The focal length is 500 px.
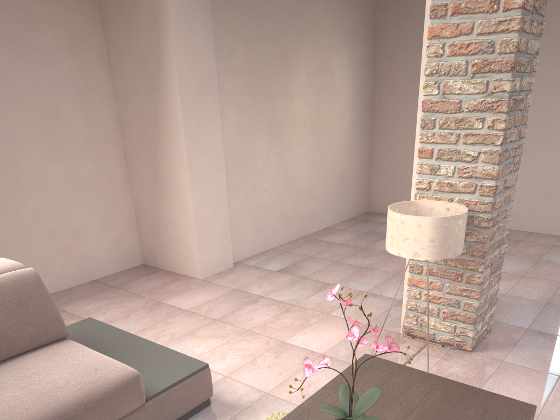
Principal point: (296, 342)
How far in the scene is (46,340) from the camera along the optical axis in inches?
86.5

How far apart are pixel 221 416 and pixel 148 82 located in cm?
266

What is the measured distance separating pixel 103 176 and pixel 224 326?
1785mm

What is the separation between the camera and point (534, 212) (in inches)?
199

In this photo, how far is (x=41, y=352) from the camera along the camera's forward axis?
2.14 m

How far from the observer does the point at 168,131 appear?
12.1 ft

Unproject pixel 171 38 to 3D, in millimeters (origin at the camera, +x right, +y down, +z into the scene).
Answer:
(-836, -2035, 3319)

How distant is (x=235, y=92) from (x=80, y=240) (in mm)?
1716

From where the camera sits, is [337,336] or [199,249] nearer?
[337,336]

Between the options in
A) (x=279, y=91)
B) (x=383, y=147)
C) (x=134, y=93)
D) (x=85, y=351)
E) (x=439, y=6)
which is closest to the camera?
(x=85, y=351)

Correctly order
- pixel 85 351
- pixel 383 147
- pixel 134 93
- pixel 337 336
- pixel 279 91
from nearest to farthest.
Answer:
1. pixel 85 351
2. pixel 337 336
3. pixel 134 93
4. pixel 279 91
5. pixel 383 147

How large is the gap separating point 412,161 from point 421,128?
3.28m

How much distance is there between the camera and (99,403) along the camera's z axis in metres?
1.87

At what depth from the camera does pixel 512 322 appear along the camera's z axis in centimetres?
320

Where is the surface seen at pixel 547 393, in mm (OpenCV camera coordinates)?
(1243, 253, 2462)

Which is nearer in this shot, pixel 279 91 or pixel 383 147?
pixel 279 91

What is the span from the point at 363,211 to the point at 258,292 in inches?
111

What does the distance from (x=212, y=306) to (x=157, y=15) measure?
1975mm

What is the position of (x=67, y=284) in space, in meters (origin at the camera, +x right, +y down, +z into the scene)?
(-1.84, -0.47, 3.97)

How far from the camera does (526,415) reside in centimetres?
172

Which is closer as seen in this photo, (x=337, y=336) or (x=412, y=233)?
(x=412, y=233)

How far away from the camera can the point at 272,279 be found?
404cm

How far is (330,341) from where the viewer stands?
303 centimetres
